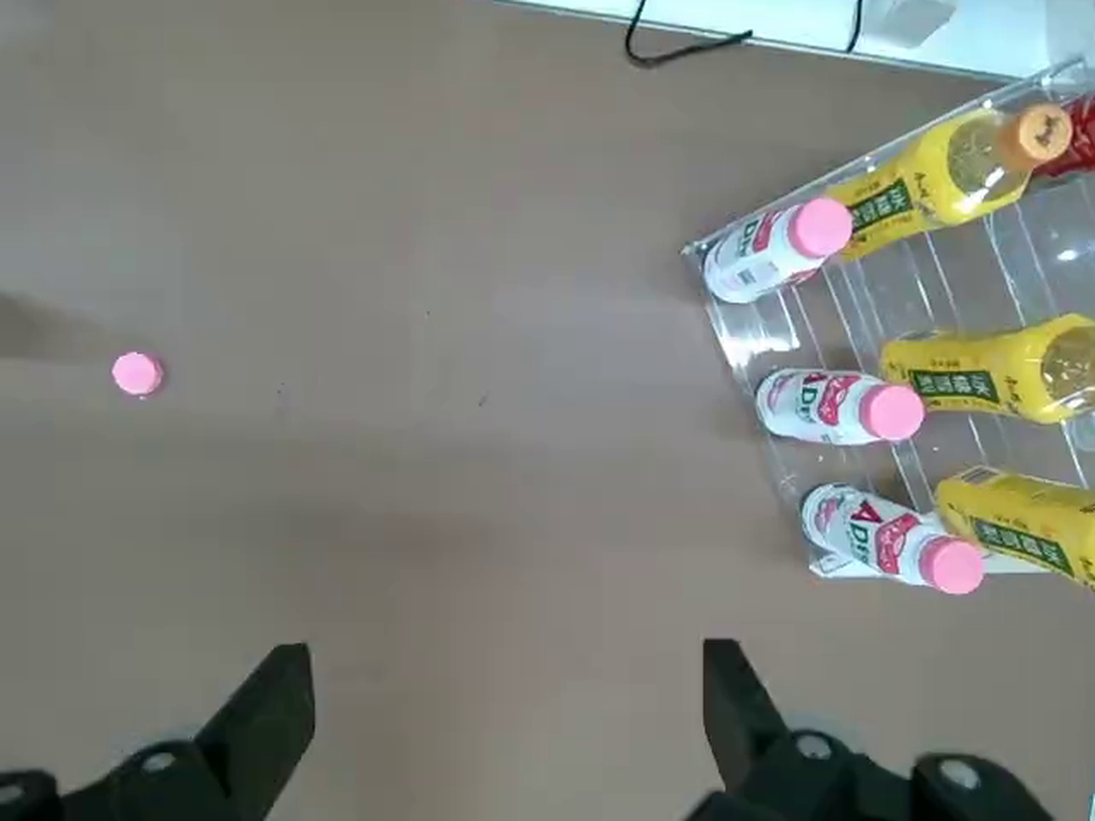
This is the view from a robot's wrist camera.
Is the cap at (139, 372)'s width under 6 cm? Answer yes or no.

yes

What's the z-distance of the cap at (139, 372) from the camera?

approx. 62.2 cm

